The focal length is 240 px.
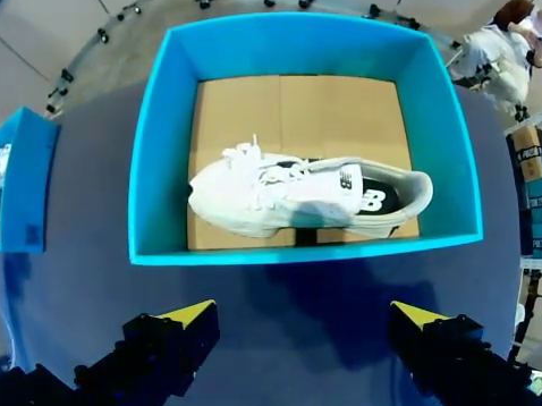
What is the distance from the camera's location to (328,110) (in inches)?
14.03

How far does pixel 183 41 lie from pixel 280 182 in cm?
25.3

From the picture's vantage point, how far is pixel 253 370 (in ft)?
0.996

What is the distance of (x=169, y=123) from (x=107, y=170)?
19.8 cm

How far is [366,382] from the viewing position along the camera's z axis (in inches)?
11.33

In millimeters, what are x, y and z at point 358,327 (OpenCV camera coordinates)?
(128, 187, 306)

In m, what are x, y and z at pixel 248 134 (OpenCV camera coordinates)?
(-0.035, -0.105, 0.355)

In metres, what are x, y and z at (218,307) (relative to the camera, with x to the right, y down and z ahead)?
(-0.082, 0.152, 0.323)

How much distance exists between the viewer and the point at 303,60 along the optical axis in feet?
1.087

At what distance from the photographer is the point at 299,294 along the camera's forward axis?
320mm

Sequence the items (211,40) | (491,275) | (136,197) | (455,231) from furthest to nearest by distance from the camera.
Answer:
(491,275)
(211,40)
(455,231)
(136,197)

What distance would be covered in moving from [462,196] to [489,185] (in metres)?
0.235

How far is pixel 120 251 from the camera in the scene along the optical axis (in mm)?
343

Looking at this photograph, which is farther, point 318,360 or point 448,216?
point 318,360

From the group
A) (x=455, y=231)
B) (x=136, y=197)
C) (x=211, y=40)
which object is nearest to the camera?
(x=136, y=197)

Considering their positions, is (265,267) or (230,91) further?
(230,91)

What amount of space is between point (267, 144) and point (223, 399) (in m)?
0.425

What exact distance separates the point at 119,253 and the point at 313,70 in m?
0.447

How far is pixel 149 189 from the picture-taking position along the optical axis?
0.777 ft

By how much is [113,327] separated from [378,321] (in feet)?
1.507

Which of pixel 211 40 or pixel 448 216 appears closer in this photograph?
pixel 448 216

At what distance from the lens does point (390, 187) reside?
0.283 meters

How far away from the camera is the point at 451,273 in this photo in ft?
1.011
